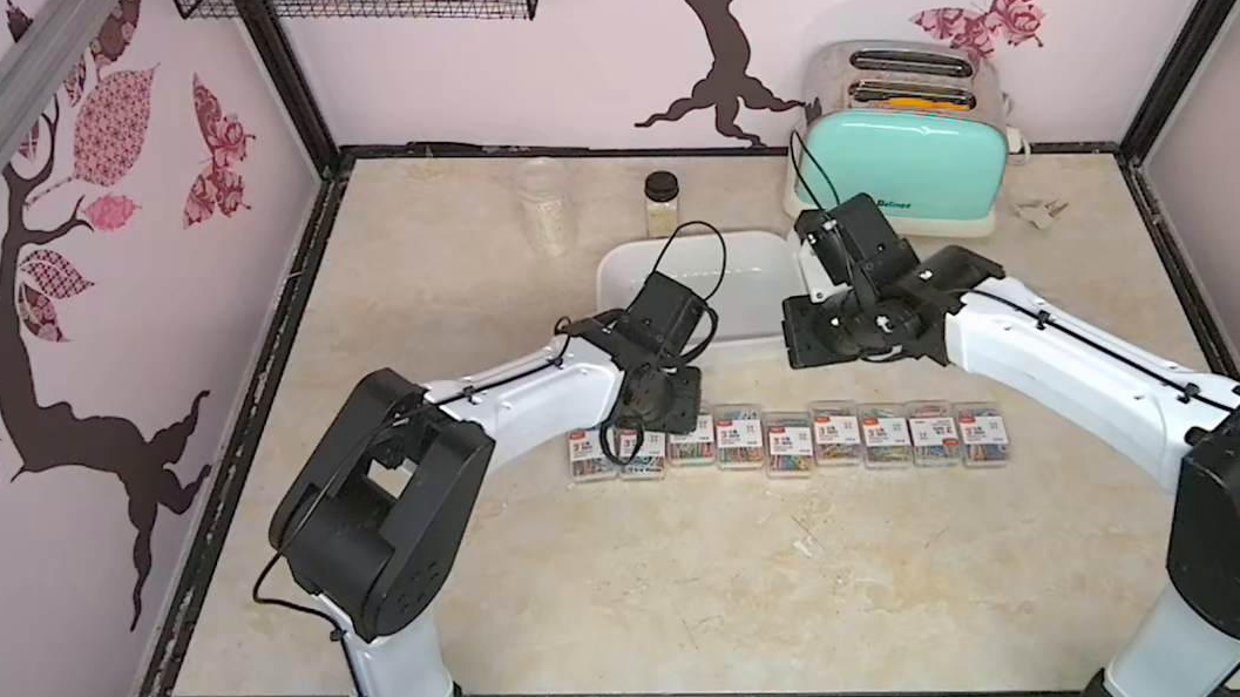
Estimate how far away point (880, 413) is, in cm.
95.1
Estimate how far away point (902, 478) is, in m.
0.925
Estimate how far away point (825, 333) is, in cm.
76.6
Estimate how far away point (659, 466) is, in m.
0.915
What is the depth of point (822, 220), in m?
0.702
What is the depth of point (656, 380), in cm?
72.8
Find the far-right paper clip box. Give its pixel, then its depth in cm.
(837, 424), 93.6 cm
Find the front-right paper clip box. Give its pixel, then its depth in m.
(986, 440), 0.925 m
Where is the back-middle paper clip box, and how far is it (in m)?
(935, 431), 0.932 m
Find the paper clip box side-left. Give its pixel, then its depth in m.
(790, 440), 0.921 m
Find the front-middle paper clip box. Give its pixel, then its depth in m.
(649, 460), 0.918 m
